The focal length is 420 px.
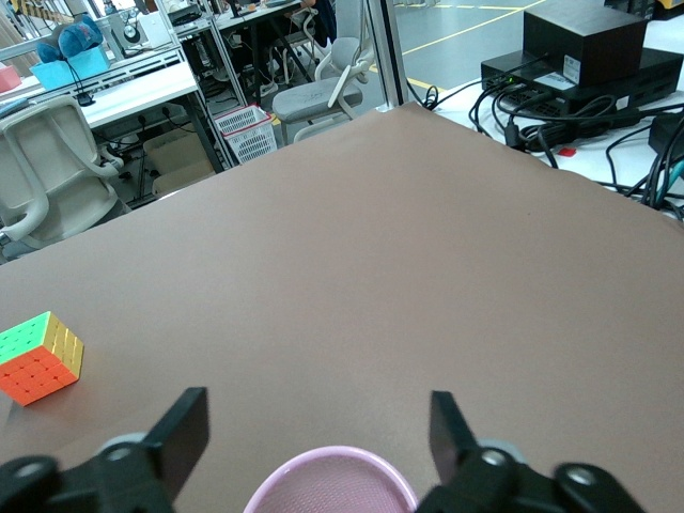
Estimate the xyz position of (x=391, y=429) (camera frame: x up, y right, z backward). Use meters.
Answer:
(-0.129, 0.036, -0.316)

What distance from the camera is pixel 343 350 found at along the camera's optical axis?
387 mm

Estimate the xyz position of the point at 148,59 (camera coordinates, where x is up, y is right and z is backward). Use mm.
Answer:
(1052, -1027, -2141)

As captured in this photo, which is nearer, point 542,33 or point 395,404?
point 395,404

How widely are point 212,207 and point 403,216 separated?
0.333 metres

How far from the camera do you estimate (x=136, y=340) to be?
1.548 ft

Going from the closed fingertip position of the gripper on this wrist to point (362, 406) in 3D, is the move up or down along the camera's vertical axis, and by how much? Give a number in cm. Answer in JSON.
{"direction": "down", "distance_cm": 5.6}

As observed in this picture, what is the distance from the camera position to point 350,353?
0.382 metres

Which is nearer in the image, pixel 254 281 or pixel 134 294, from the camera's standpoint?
pixel 254 281

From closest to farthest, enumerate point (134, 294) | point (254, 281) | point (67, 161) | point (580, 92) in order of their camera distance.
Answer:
point (254, 281), point (134, 294), point (580, 92), point (67, 161)

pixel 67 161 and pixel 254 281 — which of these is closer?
pixel 254 281

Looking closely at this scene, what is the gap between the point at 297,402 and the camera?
1.168ft

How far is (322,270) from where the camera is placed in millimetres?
486

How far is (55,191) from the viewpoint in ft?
4.789

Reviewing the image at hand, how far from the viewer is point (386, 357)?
1.208ft

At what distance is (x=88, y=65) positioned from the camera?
201.1cm

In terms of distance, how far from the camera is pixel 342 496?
0.232 m

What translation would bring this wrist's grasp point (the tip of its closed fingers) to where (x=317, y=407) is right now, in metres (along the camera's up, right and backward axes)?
(-0.061, -0.012, -0.182)

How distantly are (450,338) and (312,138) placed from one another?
21.92 inches

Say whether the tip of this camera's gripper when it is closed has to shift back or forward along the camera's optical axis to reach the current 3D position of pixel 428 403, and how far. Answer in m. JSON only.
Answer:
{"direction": "forward", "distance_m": 0.161}

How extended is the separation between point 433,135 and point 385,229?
10.09 inches

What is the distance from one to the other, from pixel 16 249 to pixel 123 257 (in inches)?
49.22

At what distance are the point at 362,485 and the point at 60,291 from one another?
0.576 metres

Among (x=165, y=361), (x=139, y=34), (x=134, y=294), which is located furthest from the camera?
(x=139, y=34)

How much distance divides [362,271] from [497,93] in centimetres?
47.9

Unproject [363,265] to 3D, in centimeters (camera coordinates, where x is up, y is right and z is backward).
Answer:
(-0.5, 2.2, -47.3)

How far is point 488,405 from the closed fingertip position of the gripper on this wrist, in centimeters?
19.5
